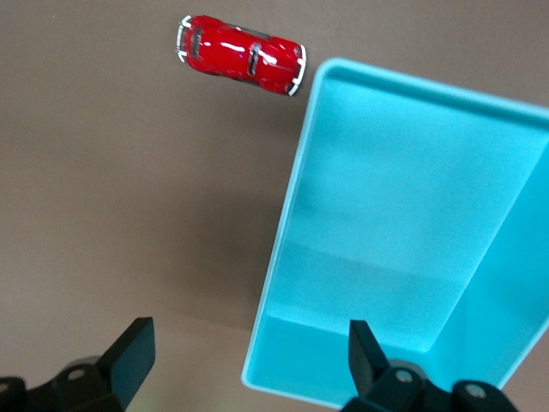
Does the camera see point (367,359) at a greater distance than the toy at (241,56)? no
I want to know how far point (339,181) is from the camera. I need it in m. 0.349 m
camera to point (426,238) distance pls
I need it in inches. 14.4 in
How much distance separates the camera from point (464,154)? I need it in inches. 12.8 in
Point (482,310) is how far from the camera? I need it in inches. 13.6 in
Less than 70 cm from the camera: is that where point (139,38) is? yes
